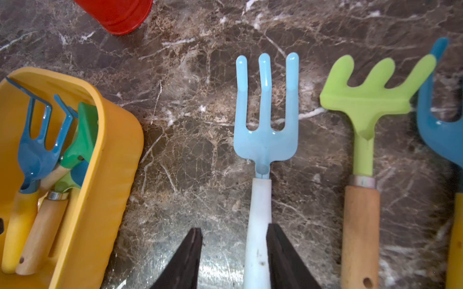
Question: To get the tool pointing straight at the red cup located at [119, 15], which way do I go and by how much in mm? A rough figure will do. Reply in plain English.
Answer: Needs 151 millimetres to the left and 135 millimetres up to point at the red cup located at [119, 15].

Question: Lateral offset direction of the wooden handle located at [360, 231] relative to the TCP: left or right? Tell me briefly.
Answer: That's right.

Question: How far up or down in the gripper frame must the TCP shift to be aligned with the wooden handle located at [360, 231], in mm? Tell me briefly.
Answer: Move 24 millimetres down.

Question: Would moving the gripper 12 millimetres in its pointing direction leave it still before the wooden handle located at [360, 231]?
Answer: Yes

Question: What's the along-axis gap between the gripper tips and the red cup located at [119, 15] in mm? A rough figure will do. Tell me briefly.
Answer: 197 millimetres in the pointing direction.

